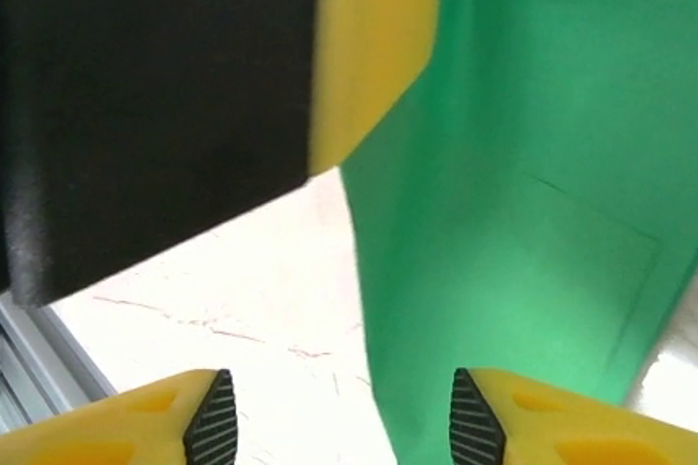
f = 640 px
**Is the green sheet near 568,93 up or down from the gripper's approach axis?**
up

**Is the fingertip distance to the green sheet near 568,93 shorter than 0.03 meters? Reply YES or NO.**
NO

